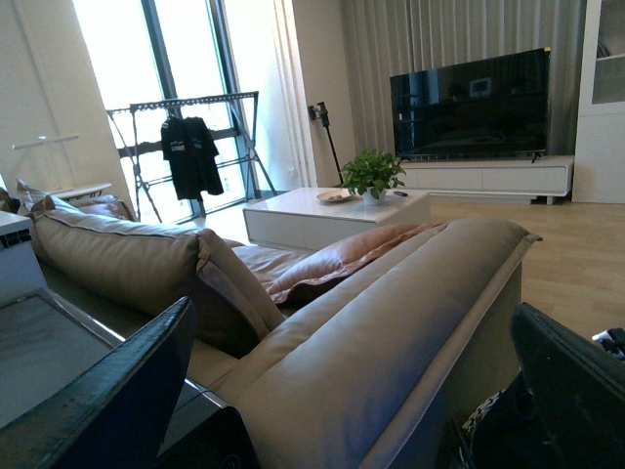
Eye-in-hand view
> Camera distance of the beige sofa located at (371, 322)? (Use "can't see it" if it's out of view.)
62.7 cm
